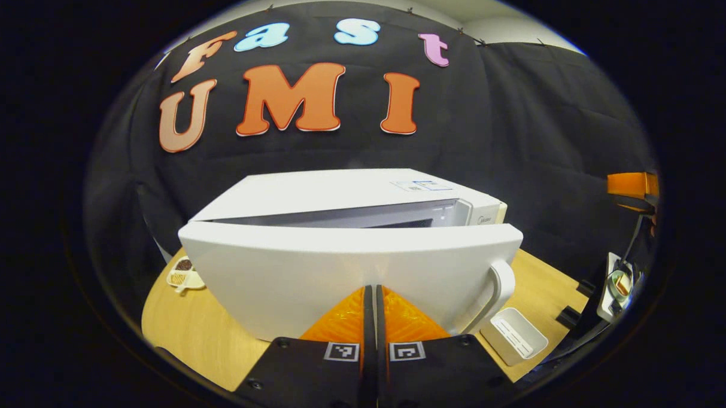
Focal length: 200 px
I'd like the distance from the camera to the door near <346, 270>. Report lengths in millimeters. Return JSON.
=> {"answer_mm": 126}
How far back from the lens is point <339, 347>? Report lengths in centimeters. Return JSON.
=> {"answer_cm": 6.4}
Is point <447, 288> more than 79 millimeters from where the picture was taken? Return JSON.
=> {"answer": true}
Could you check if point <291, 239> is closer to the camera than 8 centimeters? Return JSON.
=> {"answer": false}
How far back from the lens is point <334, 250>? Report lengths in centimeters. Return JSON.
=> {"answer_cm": 12.0}
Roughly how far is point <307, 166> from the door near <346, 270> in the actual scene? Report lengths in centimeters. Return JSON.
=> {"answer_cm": 58.1}
